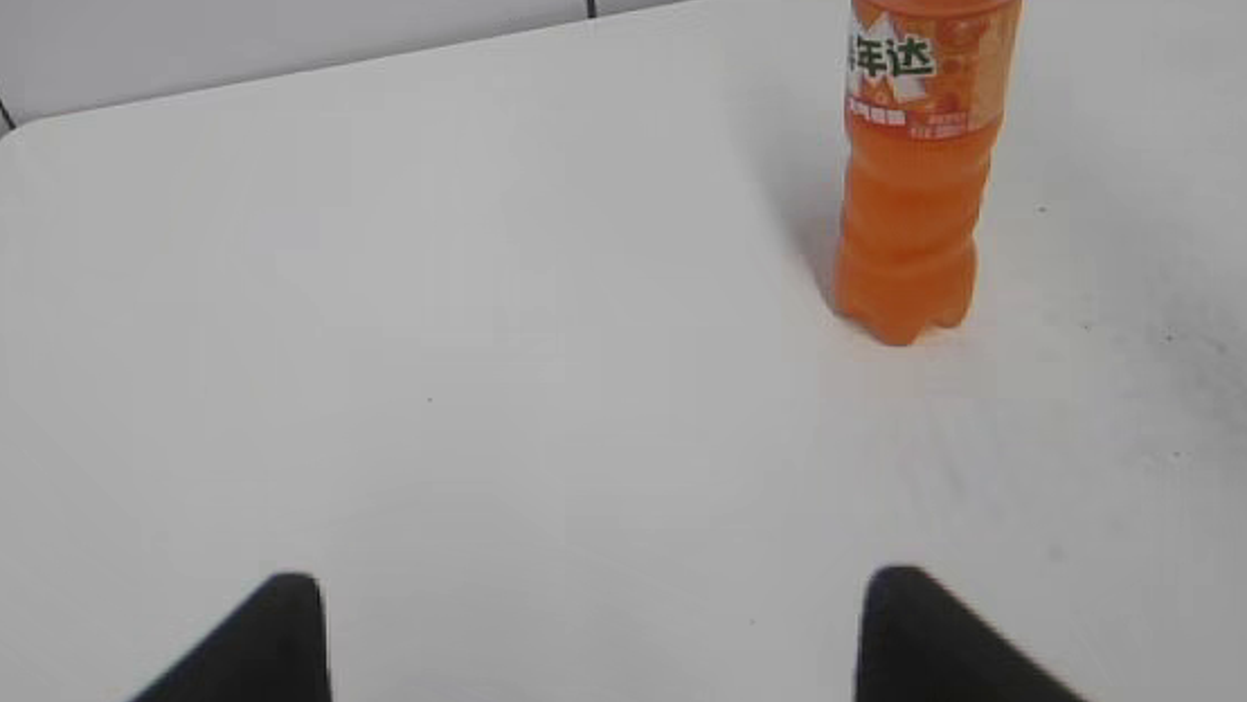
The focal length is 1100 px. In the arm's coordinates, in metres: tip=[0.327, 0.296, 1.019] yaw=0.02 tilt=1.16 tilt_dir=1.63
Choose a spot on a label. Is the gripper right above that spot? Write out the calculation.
Label: pixel (928, 79)
Spot straight below the gripper: below the picture
Offset right in the picture ≈ 0.114 m
Offset up in the picture ≈ 0.282 m
Picture right, in the arm's axes = (cos(yaw), sin(yaw)) = (cos(0.02), sin(0.02)) = (1.000, 0.020)
Picture up, in the arm's axes = (-sin(yaw), cos(yaw)) = (-0.020, 1.000)
Move = offset right × picture right + offset up × picture up = 0.114 × (1.000, 0.020) + 0.282 × (-0.020, 1.000) = (0.108, 0.284) m
Target = tip + move = (0.327, 0.296) + (0.108, 0.284) = (0.435, 0.580) m
Distance to move = √(0.108² + 0.284²) = 0.304 m
Lined up (within 0.02 m)? 0.304 ≥ 0.02, so no
